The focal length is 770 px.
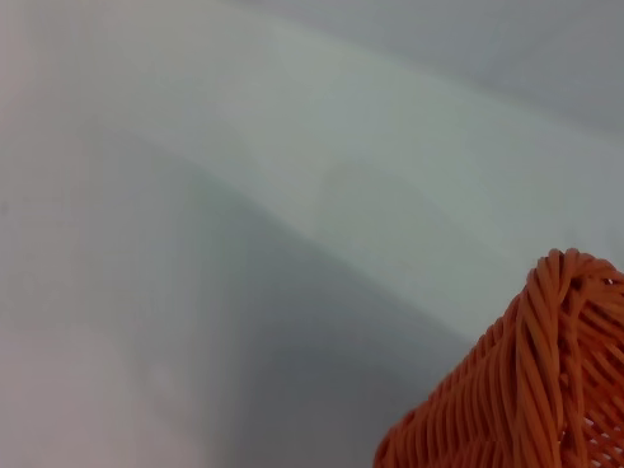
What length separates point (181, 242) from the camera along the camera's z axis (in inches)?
12.54

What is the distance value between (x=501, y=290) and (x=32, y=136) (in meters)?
0.302

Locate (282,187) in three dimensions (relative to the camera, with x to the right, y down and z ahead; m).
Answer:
(-0.014, -0.023, 0.379)

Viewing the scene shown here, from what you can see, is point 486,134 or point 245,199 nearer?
point 245,199

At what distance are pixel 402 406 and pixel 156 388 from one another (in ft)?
0.441

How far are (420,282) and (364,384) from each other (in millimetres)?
88

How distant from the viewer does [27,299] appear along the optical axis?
0.858 feet

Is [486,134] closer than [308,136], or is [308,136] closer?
[308,136]

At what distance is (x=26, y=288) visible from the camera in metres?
0.263

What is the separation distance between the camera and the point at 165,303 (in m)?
0.300

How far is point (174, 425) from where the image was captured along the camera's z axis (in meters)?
0.278

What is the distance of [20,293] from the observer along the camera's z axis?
261 mm

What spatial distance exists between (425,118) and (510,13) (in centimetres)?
8.6

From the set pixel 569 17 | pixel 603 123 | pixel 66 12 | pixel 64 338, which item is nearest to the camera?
pixel 64 338

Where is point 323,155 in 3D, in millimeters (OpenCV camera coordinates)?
(6, -42, 415)

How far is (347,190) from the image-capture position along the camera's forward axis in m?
0.417

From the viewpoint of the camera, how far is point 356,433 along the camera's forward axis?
1.112 ft
